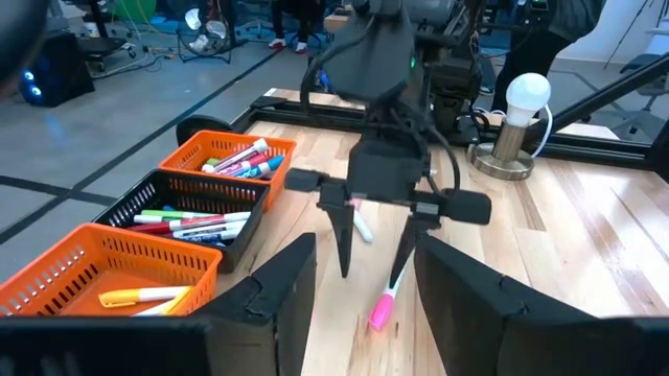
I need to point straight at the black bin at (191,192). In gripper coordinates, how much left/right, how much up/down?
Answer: Left: 19.4 centimeters / down: 9.2 centimeters.
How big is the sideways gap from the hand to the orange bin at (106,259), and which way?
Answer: Left: 24.8 centimeters.
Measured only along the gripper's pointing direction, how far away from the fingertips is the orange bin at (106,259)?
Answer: 20.2 centimeters.
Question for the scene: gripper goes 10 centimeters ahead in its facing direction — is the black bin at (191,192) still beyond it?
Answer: Yes.
